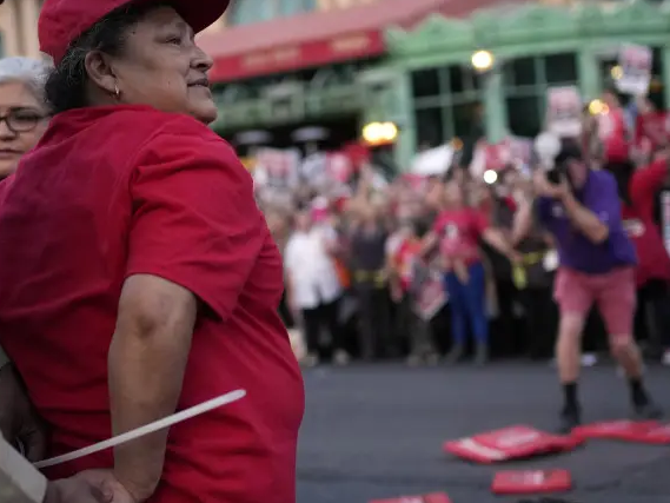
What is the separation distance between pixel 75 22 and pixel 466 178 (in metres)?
13.1

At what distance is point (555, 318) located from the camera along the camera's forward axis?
14.0 m

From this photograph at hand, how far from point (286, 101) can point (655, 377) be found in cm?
1769

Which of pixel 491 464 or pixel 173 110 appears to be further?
pixel 491 464

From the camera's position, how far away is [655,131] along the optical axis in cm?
1551

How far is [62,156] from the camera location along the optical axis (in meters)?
2.40

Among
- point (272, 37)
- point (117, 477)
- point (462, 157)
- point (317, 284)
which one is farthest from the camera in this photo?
point (272, 37)

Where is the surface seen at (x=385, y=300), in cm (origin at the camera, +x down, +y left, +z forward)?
(56, -57, 1566)

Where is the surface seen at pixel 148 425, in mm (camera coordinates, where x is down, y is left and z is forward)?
(282, 301, 2205)

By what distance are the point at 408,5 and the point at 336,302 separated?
13.4 m

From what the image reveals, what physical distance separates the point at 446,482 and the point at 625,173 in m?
6.90

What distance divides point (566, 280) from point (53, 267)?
273 inches

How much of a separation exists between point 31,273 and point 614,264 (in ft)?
22.4

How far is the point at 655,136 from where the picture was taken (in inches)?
603

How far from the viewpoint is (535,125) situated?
81.9ft

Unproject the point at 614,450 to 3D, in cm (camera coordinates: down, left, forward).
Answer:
(119, -166, 826)

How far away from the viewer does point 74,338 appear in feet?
7.76

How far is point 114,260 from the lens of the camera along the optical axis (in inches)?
90.4

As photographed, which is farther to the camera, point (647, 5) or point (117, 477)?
point (647, 5)

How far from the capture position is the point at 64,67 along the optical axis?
249 cm

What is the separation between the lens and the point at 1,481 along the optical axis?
2.01 meters

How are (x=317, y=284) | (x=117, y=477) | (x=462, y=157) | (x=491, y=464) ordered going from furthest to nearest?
(x=462, y=157)
(x=317, y=284)
(x=491, y=464)
(x=117, y=477)
